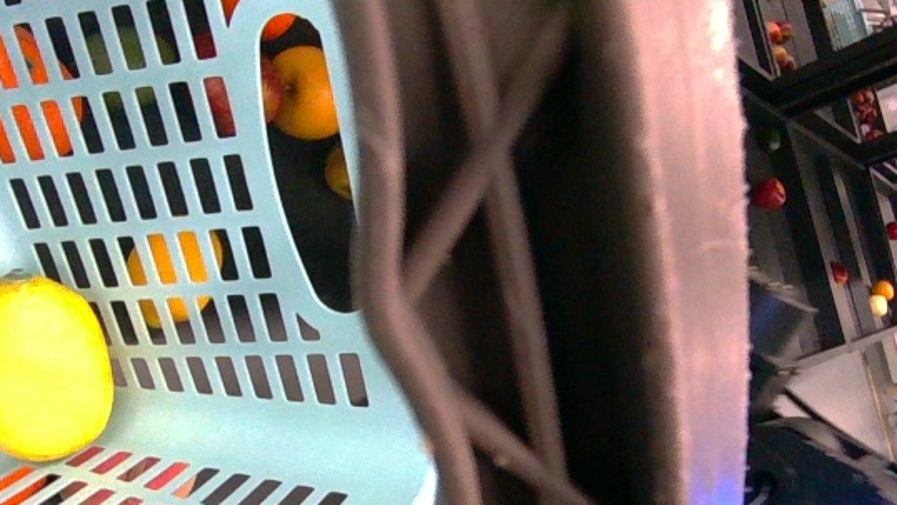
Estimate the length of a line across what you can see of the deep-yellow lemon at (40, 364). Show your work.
Real size ≈ 7.9 cm
Edge pixels: (40, 275), (40, 462)
Apparent size = 462 - 275 = 187 px
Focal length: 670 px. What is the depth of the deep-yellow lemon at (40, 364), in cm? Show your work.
Distance from the camera = focal length * real size / apparent size = 670 * 7.9 / 187 = 28.3 cm
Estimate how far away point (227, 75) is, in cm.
24.2
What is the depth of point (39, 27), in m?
0.250
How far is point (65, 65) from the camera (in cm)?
26.1
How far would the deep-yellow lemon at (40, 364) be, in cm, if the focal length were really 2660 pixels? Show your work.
Distance from the camera = focal length * real size / apparent size = 2660 * 7.9 / 187 = 112.4 cm
